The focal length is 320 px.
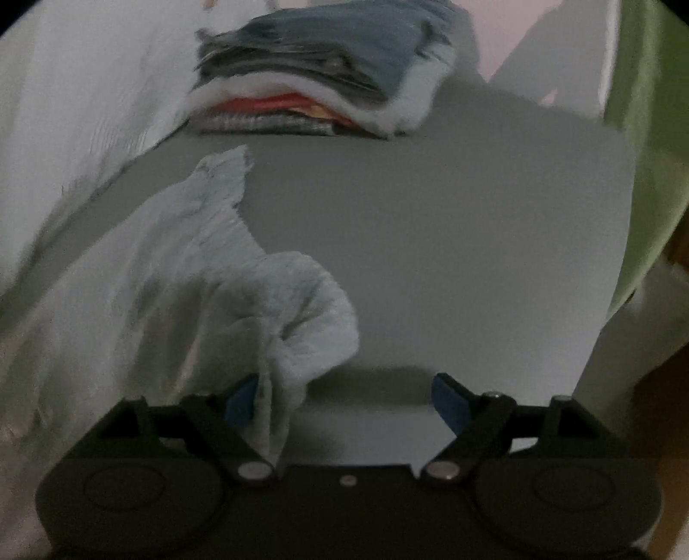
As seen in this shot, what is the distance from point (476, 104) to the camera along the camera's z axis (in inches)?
15.75

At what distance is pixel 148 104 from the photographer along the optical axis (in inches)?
14.73

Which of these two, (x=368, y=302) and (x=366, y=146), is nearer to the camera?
(x=368, y=302)

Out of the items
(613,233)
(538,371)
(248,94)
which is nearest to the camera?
(538,371)

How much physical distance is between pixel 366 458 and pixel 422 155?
0.31 meters

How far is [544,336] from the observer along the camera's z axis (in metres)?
0.19

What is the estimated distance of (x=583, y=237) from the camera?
9.27 inches

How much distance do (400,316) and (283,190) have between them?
0.20 meters

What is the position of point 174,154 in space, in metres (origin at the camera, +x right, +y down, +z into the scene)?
(-0.304, -0.241, 0.444)

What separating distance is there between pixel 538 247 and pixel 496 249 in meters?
0.04

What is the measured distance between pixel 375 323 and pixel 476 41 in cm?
43.3

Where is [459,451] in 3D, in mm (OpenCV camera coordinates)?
(23, 34, 62)

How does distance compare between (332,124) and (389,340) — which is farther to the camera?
(332,124)

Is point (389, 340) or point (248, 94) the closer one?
point (389, 340)

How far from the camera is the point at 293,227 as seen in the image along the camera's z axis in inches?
11.75

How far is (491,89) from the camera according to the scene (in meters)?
0.39

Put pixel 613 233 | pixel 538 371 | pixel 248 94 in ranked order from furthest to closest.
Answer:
1. pixel 248 94
2. pixel 613 233
3. pixel 538 371

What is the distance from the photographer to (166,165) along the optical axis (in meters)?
0.43

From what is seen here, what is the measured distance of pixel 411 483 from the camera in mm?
51

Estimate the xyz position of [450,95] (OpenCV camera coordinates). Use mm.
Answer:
(154, -318, 420)

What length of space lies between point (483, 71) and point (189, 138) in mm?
498

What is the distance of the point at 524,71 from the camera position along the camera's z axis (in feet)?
1.08

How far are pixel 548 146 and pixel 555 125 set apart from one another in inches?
3.25
